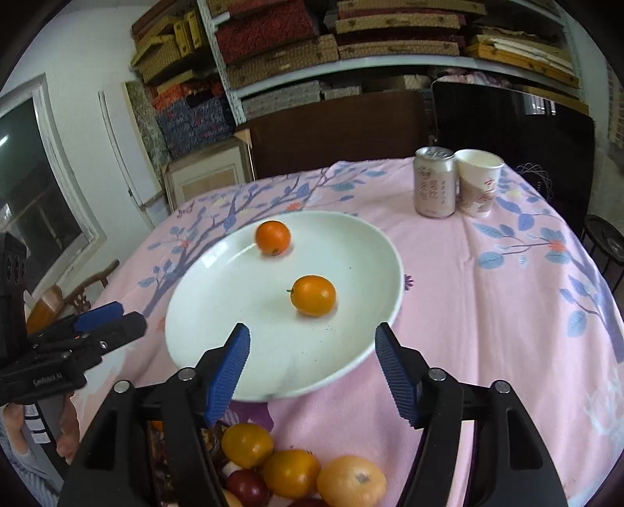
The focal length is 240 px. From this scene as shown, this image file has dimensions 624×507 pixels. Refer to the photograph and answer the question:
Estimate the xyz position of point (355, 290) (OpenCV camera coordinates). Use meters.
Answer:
(0.043, 0.024, 0.241)

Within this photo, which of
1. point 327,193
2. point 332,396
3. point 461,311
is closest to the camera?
point 332,396

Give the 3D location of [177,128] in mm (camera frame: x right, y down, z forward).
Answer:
(-846, -859, 1137)

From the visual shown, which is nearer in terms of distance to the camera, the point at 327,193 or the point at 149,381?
the point at 149,381

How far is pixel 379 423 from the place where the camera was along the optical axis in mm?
144

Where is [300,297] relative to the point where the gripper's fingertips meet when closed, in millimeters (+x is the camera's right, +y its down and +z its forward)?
(-13, -9, 80)

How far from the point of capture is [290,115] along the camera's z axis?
3.108 ft

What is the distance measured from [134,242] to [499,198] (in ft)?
5.24

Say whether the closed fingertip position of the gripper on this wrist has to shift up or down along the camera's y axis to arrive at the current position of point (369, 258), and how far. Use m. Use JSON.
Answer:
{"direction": "up", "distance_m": 0.044}

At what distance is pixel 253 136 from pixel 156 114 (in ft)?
2.61

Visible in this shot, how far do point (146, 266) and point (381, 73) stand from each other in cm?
118.1

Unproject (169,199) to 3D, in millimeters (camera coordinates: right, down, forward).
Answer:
(-902, -415, 1270)

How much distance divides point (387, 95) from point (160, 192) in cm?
140.5

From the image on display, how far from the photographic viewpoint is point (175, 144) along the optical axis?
121.9cm

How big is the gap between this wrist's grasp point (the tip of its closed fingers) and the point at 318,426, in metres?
0.09

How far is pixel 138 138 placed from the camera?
3.341 feet

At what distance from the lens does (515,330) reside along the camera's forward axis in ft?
0.50

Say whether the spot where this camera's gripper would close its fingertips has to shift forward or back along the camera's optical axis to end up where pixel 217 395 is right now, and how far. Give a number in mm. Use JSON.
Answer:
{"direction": "back", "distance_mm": 59}

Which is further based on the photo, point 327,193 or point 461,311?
point 327,193

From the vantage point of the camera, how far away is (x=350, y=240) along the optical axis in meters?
0.28

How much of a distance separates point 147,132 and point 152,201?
465 mm

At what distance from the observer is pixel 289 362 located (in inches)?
7.66

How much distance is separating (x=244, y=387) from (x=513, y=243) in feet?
1.10

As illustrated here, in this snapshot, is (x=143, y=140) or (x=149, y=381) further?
(x=143, y=140)

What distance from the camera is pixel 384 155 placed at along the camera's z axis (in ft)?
3.15

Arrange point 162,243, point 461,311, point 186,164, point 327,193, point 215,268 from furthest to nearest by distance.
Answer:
point 186,164 > point 162,243 > point 327,193 > point 215,268 > point 461,311

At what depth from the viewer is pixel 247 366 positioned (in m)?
0.20
